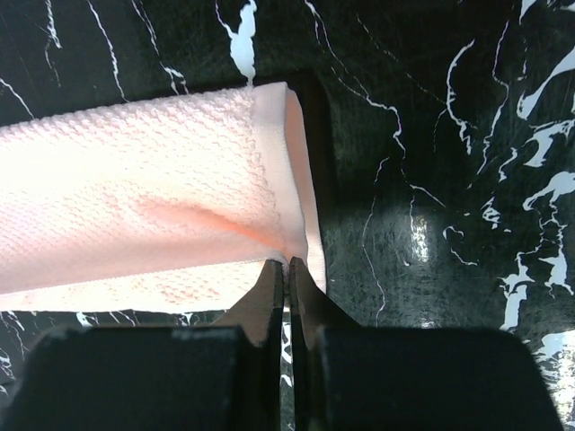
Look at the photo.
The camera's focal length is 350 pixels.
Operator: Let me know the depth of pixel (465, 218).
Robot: About 5.9in from the camera.
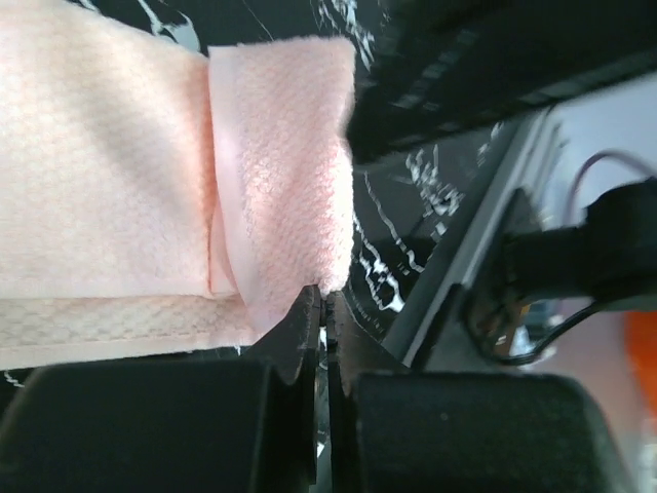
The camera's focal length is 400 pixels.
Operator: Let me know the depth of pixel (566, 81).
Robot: About 2.9in from the camera.
